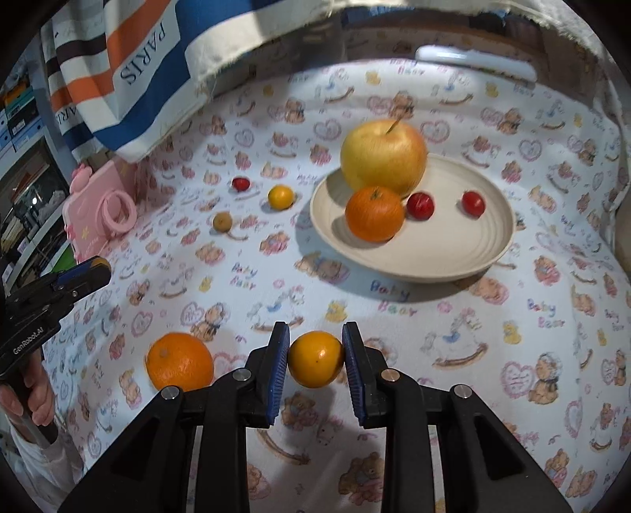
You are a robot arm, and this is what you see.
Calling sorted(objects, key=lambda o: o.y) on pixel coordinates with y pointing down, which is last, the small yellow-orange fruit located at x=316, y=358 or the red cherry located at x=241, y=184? the small yellow-orange fruit
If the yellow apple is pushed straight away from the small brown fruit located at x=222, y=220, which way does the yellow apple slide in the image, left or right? right
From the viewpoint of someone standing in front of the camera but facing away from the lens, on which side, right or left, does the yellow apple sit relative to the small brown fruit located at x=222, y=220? right
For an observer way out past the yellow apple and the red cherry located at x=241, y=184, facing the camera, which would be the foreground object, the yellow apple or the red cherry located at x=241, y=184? the red cherry
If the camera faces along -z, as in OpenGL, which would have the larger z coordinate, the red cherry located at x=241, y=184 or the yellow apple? the yellow apple
